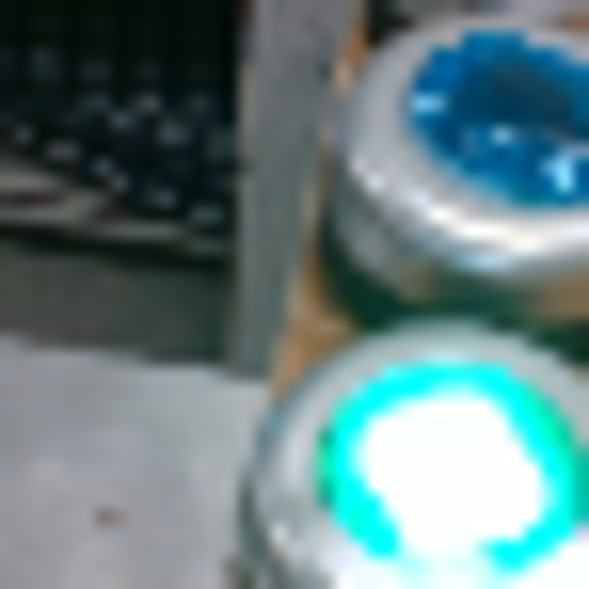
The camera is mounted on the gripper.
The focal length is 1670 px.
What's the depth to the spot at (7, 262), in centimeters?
Approx. 194.8 cm
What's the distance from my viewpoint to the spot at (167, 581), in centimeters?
Approx. 79.9 cm
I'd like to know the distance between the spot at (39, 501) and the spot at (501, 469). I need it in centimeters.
Approx. 57.9 cm
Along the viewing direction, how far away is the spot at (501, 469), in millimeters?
Approx. 271 mm
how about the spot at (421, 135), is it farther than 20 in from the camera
Nope
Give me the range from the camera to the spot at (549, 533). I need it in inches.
Approx. 10.5 in
